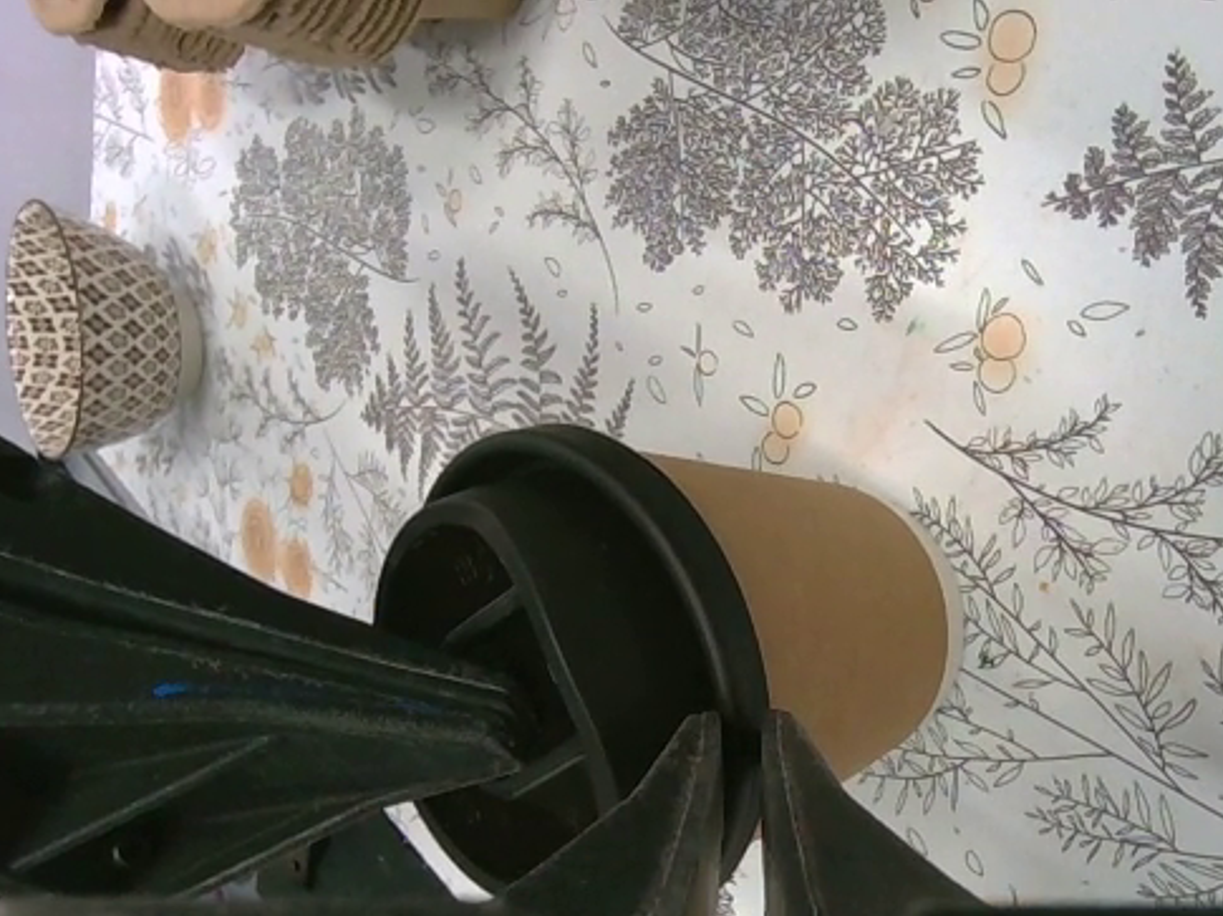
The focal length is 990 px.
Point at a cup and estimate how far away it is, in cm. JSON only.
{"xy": [104, 339], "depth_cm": 42.8}
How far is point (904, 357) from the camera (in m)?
0.226
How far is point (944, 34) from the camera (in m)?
0.210
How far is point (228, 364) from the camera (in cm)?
46.9
